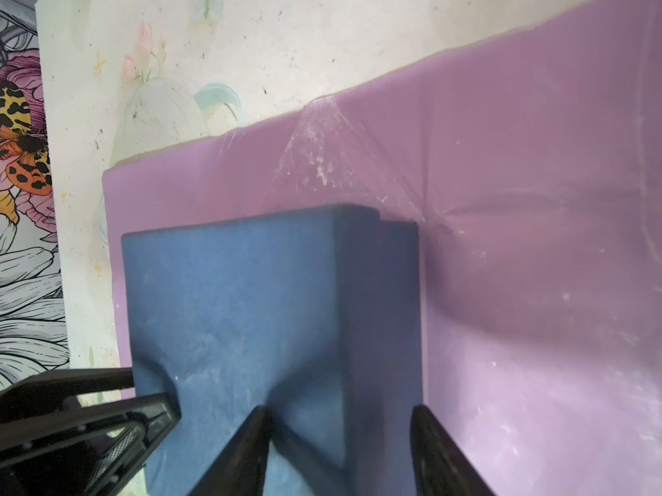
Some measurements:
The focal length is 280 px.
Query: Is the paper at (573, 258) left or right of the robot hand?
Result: right
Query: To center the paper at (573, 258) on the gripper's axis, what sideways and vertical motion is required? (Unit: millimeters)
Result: 89mm to the right and 42mm up
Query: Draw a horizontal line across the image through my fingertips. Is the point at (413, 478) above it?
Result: no
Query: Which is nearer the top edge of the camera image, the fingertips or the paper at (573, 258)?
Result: the paper at (573, 258)
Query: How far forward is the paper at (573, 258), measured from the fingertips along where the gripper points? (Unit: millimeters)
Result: 32mm
